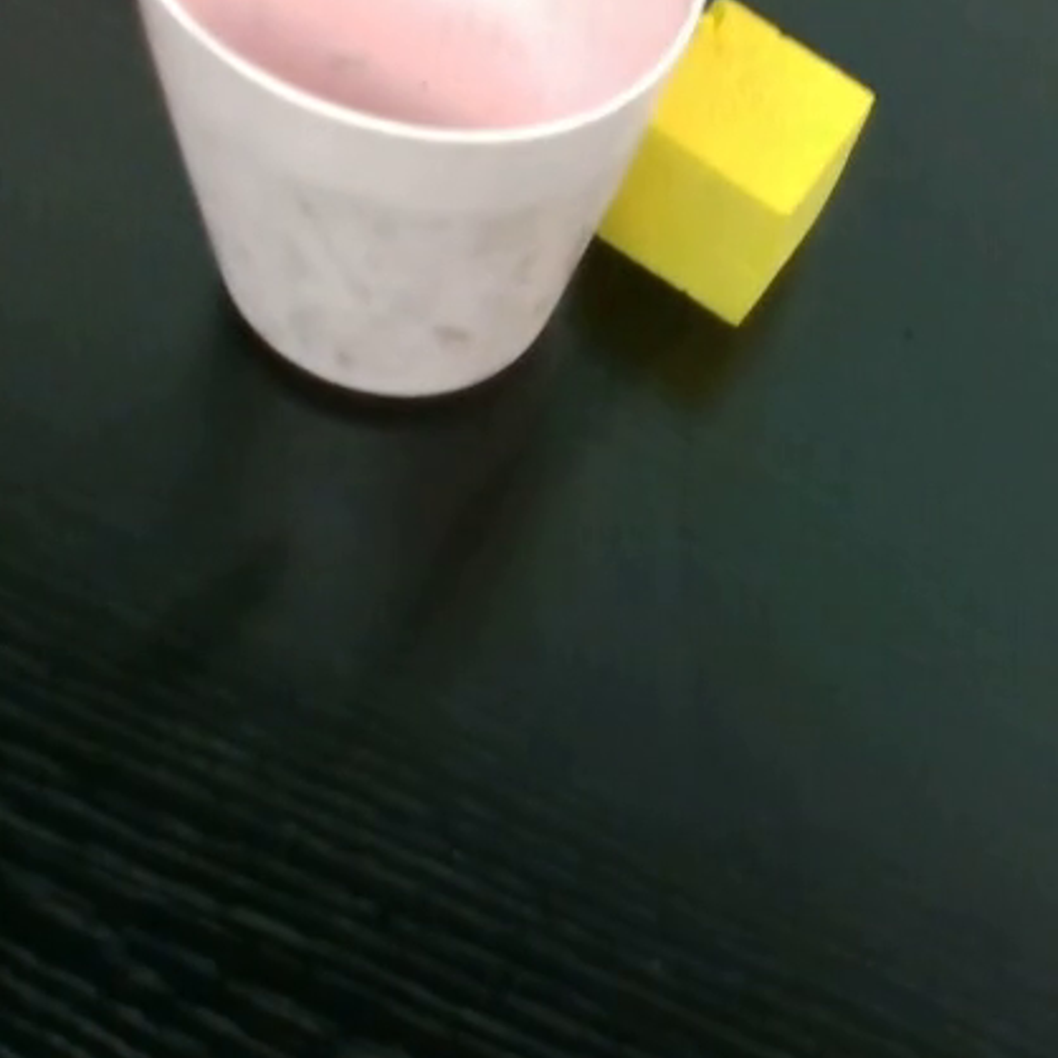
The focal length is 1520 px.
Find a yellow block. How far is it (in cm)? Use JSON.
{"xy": [755, 132], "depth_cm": 28.9}
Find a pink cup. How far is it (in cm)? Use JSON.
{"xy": [411, 132], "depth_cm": 20.2}
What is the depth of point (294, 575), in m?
0.27
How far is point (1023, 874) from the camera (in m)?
0.29
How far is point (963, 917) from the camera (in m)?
0.28
